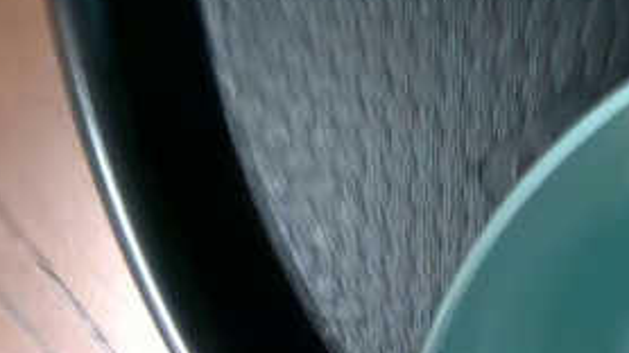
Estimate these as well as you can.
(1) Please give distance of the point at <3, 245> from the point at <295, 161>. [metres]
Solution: 0.069
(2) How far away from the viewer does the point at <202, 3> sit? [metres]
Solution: 0.133
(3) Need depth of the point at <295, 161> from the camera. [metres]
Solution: 0.136
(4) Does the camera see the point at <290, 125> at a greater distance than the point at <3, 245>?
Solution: no
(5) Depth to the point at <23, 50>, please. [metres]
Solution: 0.151
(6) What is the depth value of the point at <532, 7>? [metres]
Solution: 0.117
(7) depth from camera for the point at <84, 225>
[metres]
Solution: 0.157
